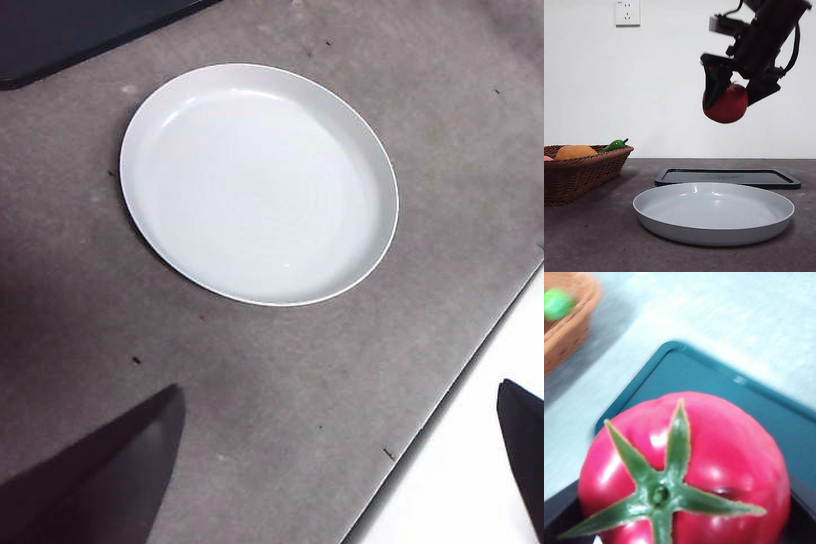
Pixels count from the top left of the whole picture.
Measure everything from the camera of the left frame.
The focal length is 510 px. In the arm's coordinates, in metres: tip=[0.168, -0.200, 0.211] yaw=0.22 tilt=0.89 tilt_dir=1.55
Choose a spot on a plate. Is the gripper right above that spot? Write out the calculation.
Plate: at (260, 180)
Going straight down, the gripper lands at: (249, 486)
Offset right in the image ≈ -0.010 m (measured parallel to the ground, though from here the point appears right of the landing spot)
Offset up in the image ≈ 0.196 m
Image right, in the arm's axes = (cos(yaw), sin(yaw)) = (cos(0.22), sin(0.22)) = (0.976, 0.218)
Image up, in the arm's axes = (-sin(yaw), cos(yaw)) = (-0.218, 0.976)
Move = offset right * image right + offset up * image up = -0.010 * (0.976, 0.218) + 0.196 * (-0.218, 0.976) = (-0.052, 0.189) m
Goal = tip + move = (0.168, -0.200) + (-0.052, 0.189) = (0.116, -0.011) m
Distance to move = sqrt((-0.052)^2 + 0.189^2) = 0.196 m
Lined up (within 0.02 m)? 0.196 >= 0.02, so no
